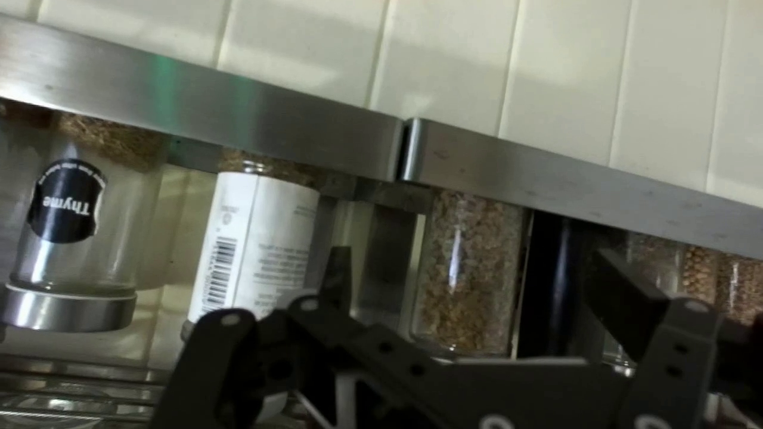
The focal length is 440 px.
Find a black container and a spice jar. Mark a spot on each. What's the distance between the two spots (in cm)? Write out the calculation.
Black container: pixel (555, 292), depth ≈ 21.2 cm
Spice jar: pixel (468, 274), depth ≈ 17.2 cm
Difference across the image ≈ 5.1 cm
Depth difference = 21.2 − 17.2 = 4.0 cm
Distance = √(difference across the image² + depth difference²) = √(5.1² + 4.0²) = 6.5 cm
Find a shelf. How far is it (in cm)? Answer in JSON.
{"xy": [596, 191], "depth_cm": 18.3}
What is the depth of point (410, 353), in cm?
9.0
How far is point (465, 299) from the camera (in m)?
0.17
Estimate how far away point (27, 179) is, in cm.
17.2
